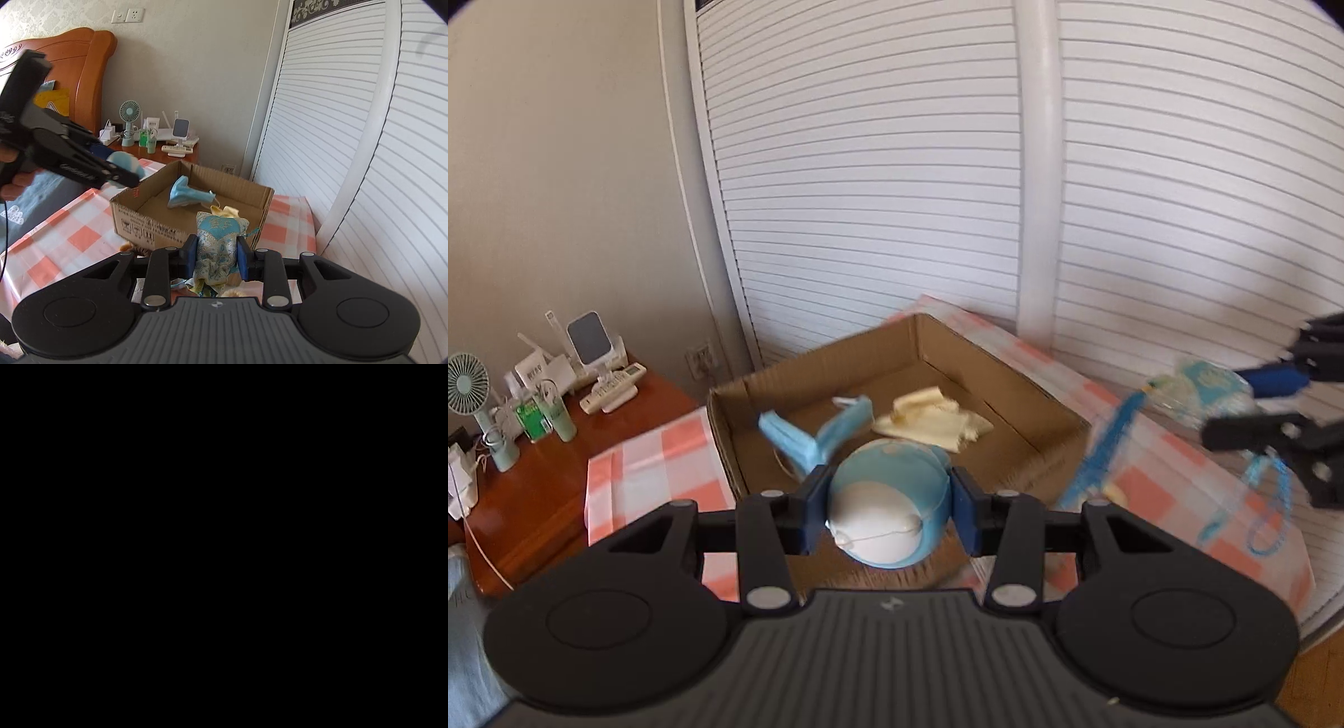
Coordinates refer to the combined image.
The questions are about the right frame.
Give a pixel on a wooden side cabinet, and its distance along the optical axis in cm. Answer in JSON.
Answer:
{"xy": [554, 481], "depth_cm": 44.2}

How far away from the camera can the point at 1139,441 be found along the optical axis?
35.0cm

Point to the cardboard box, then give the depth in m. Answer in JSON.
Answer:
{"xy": [1007, 381], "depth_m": 0.358}

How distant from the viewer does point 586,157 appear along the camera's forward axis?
1.968 ft

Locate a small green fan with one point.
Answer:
[470, 385]

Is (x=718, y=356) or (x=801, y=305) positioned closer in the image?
(x=801, y=305)

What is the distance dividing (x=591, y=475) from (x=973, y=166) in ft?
1.989

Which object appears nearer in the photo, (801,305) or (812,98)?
(812,98)

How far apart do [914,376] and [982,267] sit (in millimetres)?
213

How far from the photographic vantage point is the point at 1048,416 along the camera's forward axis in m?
0.323

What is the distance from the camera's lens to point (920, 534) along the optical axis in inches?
4.53

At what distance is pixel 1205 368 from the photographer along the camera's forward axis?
15.4 centimetres

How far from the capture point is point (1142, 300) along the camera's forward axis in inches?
16.37

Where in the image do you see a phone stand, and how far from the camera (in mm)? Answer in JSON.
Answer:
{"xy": [588, 336], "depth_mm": 550}

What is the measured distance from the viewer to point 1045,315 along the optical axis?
0.506 m

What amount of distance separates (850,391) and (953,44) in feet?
1.482

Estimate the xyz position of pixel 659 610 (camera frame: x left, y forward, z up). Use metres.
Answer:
(0.036, 0.050, -0.037)

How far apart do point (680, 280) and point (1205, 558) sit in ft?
3.409

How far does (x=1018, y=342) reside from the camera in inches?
20.20

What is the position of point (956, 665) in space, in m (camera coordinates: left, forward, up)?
(-0.008, 0.044, -0.038)

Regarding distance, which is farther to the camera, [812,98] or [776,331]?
[776,331]
